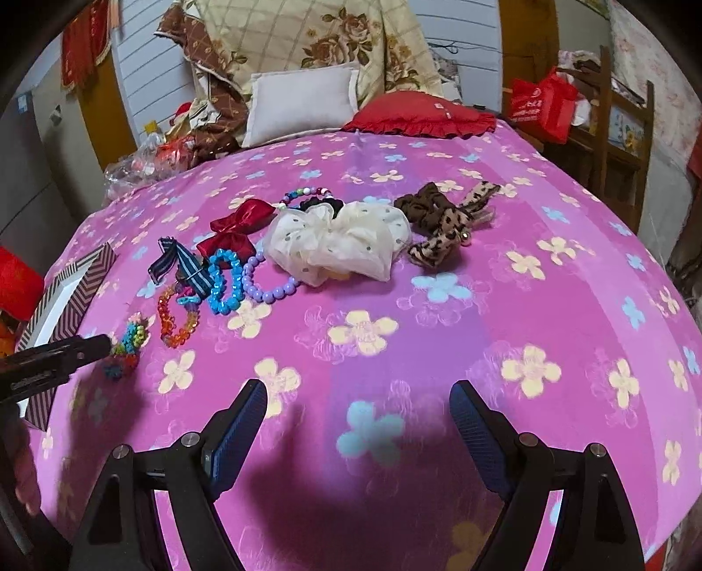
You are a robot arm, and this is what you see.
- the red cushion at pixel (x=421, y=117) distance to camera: 49 centimetres
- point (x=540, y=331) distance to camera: 16 centimetres
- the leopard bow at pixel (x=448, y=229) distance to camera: 19 centimetres
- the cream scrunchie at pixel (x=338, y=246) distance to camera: 18 centimetres
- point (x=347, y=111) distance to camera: 71 centimetres
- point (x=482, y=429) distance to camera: 8 centimetres
